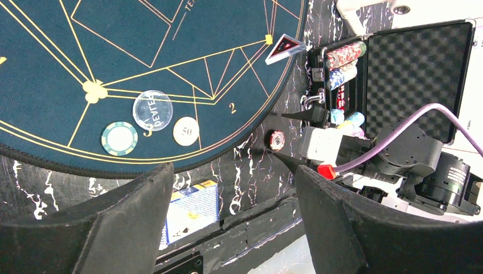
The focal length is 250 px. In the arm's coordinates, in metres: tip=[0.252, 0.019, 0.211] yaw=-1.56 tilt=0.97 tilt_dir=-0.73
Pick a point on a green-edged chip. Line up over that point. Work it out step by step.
Green-edged chip: pixel (119, 134)
Where the gripper would land: (120, 128)
Gap right in the picture ≈ 0.000 m
Gap up in the picture ≈ -0.007 m
Picture right, in the arm's axes = (cos(yaw), sin(yaw)) = (cos(-1.56), sin(-1.56)) = (0.011, -1.000)
Picture up, in the arm's axes = (-sin(yaw), cos(yaw)) = (1.000, 0.011)
Move = gap right × picture right + gap up × picture up = 0.000 × (0.011, -1.000) + (-0.007) × (1.000, 0.011) = (-0.007, 0.000) m
Target = tip + move = (0.252, 0.019) + (-0.007, 0.000) = (0.245, 0.019) m
Length of the move = √((-0.007)² + 0.000²) = 0.007 m
Lined up already (within 0.02 m)? 0.007 < 0.02, so yes
